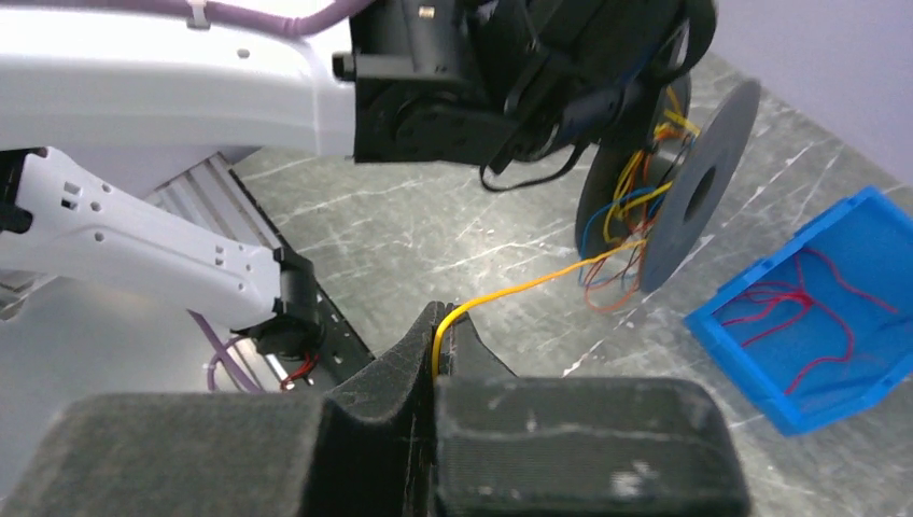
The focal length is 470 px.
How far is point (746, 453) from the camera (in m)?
0.497
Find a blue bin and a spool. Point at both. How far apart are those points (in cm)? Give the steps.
Blue bin: pixel (860, 234), depth ≈ 53.6 cm
Spool: pixel (705, 169), depth ≈ 37.2 cm
Difference in the image plane ≈ 27.0 cm
Depth difference = 53.6 - 37.2 = 16.4 cm
Straight-line distance = √(difference in the image plane² + depth difference²) = √(27.0² + 16.4²) = 31.6 cm
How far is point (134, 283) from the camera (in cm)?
31.8
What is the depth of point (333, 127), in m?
0.209
